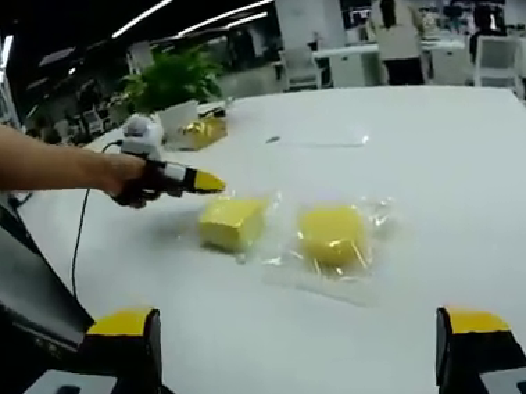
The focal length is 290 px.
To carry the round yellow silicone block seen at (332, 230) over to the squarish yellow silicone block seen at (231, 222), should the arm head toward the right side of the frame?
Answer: no
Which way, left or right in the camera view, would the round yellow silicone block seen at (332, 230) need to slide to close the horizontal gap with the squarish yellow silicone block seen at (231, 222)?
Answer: left
